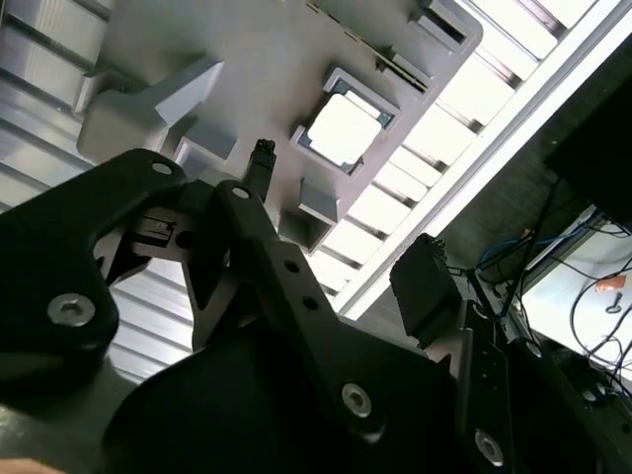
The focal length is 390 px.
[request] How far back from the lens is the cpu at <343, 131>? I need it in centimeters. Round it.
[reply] Approximately 28 centimeters.
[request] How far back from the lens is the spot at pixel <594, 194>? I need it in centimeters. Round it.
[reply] Approximately 100 centimeters.
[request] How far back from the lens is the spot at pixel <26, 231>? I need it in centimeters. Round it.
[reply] Approximately 7 centimeters.
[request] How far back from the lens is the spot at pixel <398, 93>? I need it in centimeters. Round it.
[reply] Approximately 28 centimeters.
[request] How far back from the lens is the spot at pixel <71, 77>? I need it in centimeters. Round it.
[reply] Approximately 29 centimeters.
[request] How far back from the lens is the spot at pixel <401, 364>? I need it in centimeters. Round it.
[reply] Approximately 8 centimeters.
